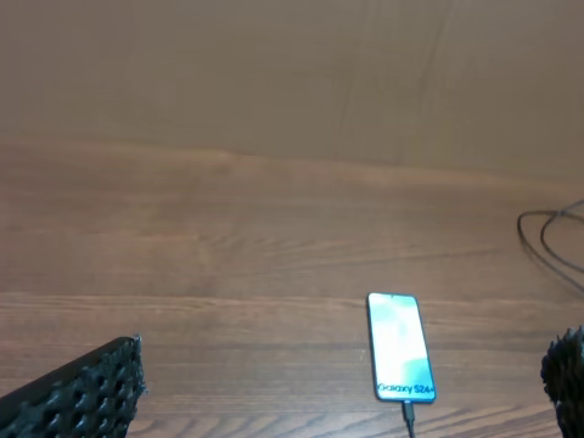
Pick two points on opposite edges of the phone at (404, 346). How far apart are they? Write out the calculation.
Physical span: about 7.4 cm
Endpoints: (372, 350), (425, 345)
Apparent span = sqrt((425 - 372)^2 + (350 - 345)^2) = 53 px
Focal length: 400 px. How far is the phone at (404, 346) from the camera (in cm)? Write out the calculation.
Distance = focal length * physical span / apparent span = 400 * 7.4 / 53 = 55.8 cm
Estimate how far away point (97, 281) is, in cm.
53.4
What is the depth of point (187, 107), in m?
0.756
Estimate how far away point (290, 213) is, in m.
0.703
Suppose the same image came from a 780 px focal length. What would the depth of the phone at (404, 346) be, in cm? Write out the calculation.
Distance = focal length * physical span / apparent span = 780 * 7.4 / 53 = 108.9 cm
